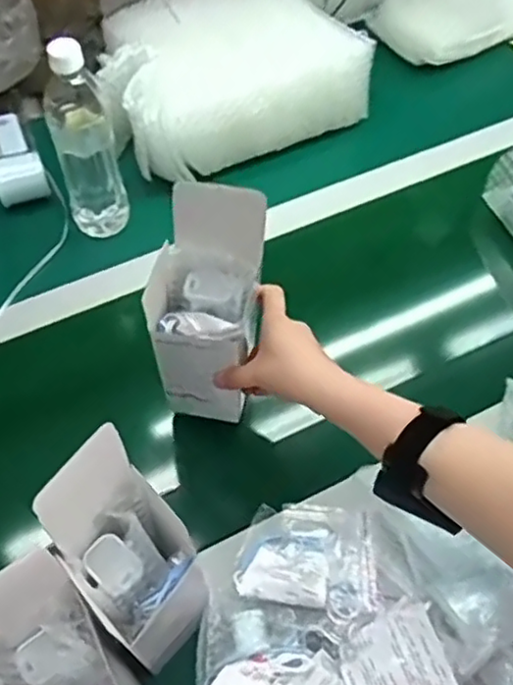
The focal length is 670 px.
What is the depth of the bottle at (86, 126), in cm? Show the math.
Edge pixels: (54, 37), (108, 238)
Actual span ≈ 22.4 cm
Span in the image = √((108 - 54)² + (238 - 37)²) = 208 px
Distance from the camera = focal length × actual span / span in the image = 670 × 22.4 / 208 = 72.2 cm
